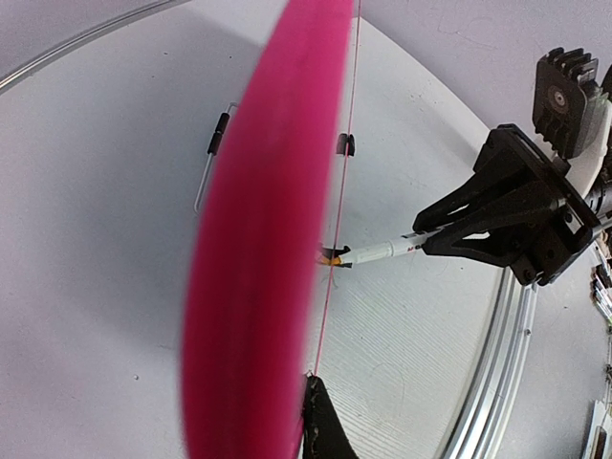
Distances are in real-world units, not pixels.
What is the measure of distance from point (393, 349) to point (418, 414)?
0.286ft

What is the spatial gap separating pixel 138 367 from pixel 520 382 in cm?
51.6

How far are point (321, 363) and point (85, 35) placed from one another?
537mm

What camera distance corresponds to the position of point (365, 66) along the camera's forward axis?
54.5 centimetres

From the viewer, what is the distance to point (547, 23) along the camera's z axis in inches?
17.03

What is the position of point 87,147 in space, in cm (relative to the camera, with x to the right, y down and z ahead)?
(-22.8, -8.2, 29.5)

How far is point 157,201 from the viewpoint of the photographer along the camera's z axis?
30.4 cm

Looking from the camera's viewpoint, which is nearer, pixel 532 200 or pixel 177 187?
pixel 532 200

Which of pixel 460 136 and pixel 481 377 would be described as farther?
pixel 460 136

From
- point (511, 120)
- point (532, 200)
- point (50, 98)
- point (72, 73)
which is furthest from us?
point (511, 120)

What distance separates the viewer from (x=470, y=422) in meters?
0.321

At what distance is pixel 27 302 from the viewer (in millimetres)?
216

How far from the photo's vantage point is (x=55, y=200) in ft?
0.859

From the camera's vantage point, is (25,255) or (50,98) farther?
(50,98)

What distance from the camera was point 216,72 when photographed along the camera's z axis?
1.326 ft

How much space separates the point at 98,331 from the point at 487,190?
0.314 meters

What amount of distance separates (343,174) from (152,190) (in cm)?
23.1

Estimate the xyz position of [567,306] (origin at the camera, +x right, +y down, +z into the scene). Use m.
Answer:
(0.574, 0.176, 0.511)

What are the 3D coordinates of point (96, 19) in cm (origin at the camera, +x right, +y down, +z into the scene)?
(-31.5, -31.9, 37.1)

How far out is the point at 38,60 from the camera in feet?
1.016

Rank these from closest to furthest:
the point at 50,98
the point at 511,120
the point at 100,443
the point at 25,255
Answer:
the point at 100,443 → the point at 25,255 → the point at 50,98 → the point at 511,120

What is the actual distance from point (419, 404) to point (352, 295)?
15.4cm

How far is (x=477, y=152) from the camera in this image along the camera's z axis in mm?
579
